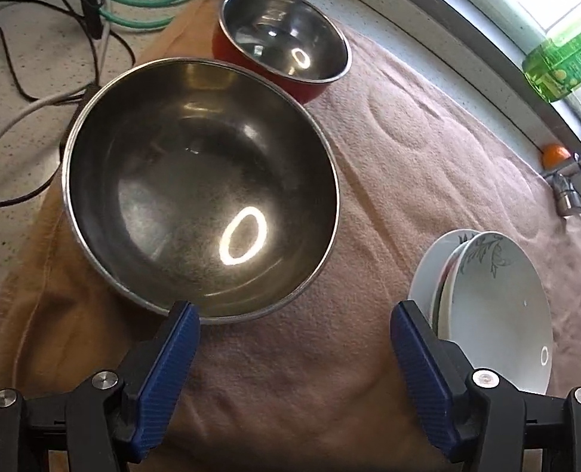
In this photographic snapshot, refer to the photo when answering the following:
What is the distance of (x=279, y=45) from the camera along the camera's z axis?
28.0 centimetres

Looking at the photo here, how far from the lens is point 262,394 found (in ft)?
0.708

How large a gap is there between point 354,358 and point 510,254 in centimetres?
18.4

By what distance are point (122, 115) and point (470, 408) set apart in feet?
0.634

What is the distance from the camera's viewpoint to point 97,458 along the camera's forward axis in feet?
0.171

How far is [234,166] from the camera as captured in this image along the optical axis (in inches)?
8.09

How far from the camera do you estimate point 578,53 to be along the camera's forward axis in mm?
397

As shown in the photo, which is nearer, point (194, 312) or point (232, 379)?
point (194, 312)

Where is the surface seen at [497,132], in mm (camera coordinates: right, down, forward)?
(354, -170, 535)

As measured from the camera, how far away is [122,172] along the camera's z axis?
0.572 feet

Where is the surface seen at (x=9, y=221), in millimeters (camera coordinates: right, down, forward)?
(-195, -6, 201)

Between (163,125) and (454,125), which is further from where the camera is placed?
(454,125)

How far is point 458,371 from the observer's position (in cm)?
7.9

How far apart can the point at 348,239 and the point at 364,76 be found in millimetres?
192

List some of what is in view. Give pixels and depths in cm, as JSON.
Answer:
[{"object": "large steel bowl", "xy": [201, 196], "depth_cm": 19.3}, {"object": "pink towel", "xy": [391, 125], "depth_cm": 34.3}]

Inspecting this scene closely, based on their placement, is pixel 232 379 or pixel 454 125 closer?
pixel 232 379

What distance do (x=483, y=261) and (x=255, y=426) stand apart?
235 mm

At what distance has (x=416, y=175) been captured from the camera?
0.335 m
